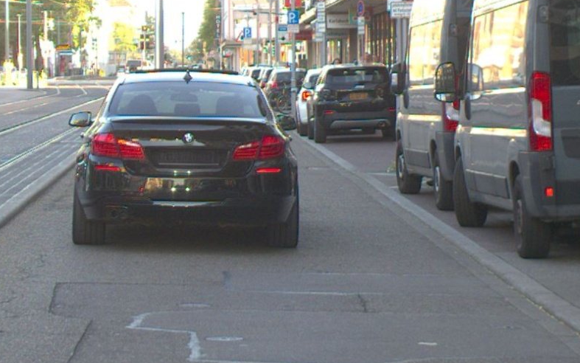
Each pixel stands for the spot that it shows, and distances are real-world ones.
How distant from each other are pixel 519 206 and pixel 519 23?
5.17 feet

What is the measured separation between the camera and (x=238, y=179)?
19.8 m

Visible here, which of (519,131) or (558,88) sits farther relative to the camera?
(519,131)

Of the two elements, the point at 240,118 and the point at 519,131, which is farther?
the point at 519,131

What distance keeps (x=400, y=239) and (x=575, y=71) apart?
4.48 m

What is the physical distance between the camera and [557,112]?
751 inches

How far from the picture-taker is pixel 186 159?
19.7 m

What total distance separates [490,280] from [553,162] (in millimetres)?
1013

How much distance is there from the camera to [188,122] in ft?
65.7

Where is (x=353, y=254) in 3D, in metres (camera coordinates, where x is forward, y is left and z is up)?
(21.15, -0.53, -0.61)

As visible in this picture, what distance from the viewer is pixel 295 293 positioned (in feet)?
57.6

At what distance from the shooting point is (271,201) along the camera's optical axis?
1992cm

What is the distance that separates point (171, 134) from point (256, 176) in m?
0.76

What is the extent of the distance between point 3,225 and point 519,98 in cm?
500

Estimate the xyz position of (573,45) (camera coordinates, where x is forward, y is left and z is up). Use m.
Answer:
(19.08, -2.14, 1.02)

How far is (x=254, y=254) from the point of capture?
68.5 feet

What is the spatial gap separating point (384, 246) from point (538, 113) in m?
2.63

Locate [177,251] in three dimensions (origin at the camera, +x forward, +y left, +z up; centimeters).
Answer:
(2116, 95, -58)

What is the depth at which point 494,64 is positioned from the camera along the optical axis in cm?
2267

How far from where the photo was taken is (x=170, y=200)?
1974 cm
